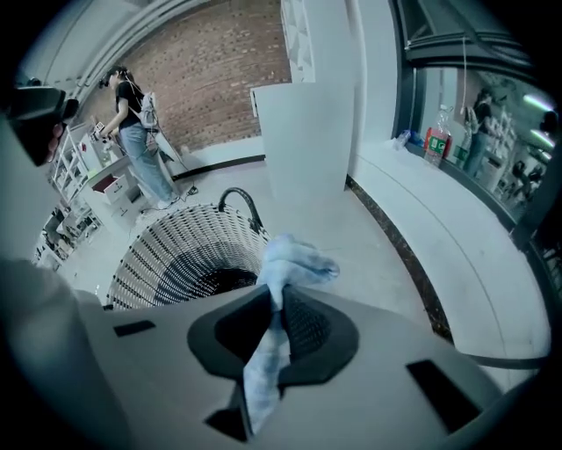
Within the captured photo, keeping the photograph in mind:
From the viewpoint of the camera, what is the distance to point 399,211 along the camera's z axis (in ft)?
1.71

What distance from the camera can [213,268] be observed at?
45.1 cm

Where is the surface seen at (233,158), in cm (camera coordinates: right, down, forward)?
(-67.1, -91.5, 183.2)

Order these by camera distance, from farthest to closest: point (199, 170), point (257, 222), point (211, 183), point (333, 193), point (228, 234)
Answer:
point (199, 170) > point (211, 183) > point (333, 193) > point (228, 234) > point (257, 222)

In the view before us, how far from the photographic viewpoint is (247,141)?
168.4 cm

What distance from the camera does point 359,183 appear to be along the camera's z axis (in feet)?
2.86

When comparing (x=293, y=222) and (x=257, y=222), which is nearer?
(x=257, y=222)

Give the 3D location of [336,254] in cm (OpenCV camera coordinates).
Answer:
(30.2, 17.8, 63.7)

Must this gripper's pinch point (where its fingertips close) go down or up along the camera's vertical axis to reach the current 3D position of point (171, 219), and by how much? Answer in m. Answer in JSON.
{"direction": "up", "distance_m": 0.054}

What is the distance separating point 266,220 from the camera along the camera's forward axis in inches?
35.54

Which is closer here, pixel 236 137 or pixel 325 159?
pixel 325 159

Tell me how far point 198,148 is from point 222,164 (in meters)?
0.45

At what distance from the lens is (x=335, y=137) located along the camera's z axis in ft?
2.41

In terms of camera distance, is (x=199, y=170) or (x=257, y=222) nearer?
(x=257, y=222)

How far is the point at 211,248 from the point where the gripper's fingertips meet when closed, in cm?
36.5

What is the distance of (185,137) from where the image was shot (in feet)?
5.11

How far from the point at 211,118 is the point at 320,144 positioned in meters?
1.62

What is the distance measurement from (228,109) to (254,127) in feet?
1.40

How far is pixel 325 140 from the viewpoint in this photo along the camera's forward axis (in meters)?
0.75

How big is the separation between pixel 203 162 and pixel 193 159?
17.3cm

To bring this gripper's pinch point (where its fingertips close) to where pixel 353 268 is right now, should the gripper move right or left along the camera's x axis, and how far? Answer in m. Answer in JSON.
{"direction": "right", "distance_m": 0.367}

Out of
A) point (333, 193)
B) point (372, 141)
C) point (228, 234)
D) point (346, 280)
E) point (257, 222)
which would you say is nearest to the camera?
point (257, 222)

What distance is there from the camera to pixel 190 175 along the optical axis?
1.95 metres

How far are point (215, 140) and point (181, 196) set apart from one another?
3.069 feet

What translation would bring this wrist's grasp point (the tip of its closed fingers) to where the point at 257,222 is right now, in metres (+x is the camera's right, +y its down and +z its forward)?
(-0.030, -0.048, 0.130)

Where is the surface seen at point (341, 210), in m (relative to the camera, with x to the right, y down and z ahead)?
(0.437, -0.064, 0.866)

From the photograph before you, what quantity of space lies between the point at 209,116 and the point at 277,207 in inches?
65.36
